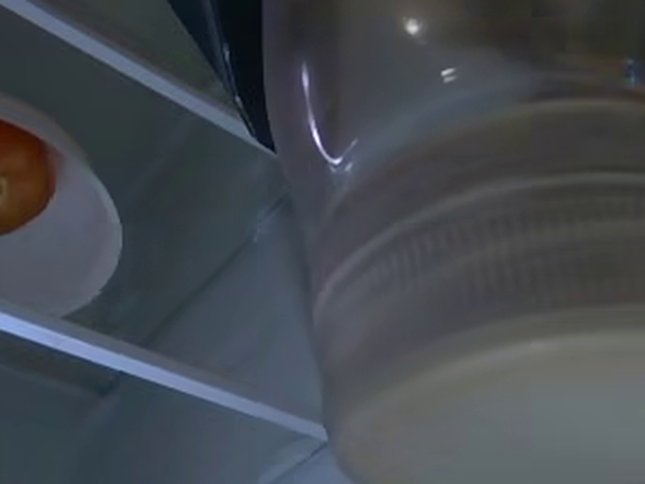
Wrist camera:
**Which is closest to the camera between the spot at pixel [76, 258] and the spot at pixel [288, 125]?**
The spot at pixel [288, 125].

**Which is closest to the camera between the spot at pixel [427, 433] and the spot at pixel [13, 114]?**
The spot at pixel [427, 433].

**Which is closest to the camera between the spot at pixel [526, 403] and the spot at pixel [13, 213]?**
The spot at pixel [526, 403].

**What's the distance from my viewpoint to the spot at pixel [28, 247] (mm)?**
Roughly 404 millimetres.

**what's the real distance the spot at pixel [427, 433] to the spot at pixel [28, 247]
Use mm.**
Roughly 367 millimetres.

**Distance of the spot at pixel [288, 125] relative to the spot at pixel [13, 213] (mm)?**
Roughly 349 millimetres.

